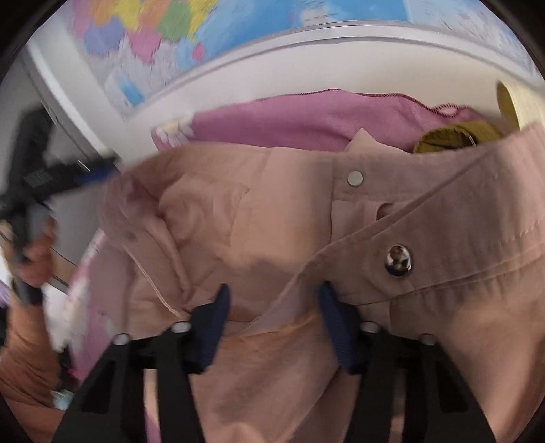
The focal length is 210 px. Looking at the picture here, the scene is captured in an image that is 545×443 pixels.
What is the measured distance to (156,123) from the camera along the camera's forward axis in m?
0.441

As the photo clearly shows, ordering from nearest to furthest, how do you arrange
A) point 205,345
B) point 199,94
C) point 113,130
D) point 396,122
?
1. point 205,345
2. point 396,122
3. point 199,94
4. point 113,130

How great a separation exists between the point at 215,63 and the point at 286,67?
113 millimetres

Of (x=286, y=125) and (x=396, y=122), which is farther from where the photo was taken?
(x=286, y=125)

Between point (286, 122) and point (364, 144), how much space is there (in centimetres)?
12.8

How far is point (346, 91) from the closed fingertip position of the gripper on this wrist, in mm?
209

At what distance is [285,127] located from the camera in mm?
246

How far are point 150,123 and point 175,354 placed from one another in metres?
0.608

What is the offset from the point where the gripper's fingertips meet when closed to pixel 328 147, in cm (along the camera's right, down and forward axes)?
(6.6, -13.8, 10.6)

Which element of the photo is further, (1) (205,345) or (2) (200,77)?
(2) (200,77)

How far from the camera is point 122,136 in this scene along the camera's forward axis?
2.147ft

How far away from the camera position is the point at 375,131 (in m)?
0.178

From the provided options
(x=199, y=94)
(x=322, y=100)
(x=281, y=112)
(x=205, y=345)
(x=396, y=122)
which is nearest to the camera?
(x=205, y=345)

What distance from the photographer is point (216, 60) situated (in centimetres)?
21.3

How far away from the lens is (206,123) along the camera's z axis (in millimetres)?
327

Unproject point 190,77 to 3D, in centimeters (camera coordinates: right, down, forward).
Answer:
(-13.8, -25.6, 25.9)

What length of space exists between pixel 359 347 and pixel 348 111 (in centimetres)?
21.2

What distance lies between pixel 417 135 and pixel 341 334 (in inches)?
7.30

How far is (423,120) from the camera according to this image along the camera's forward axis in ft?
0.437

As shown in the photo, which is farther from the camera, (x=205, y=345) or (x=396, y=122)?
(x=396, y=122)

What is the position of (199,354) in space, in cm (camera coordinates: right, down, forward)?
(-2.7, 4.6, 6.4)

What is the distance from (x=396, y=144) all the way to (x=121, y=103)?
714mm

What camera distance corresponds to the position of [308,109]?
0.691 ft

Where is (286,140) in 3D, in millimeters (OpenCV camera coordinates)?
(19, -122, 265)

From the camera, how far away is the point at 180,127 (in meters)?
0.381

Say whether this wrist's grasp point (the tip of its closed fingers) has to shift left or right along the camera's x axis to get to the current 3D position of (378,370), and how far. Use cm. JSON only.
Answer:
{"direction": "right", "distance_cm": 3.3}

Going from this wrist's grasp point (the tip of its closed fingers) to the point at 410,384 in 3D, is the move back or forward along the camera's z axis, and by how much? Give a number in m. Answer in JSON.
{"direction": "back", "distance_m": 0.080}
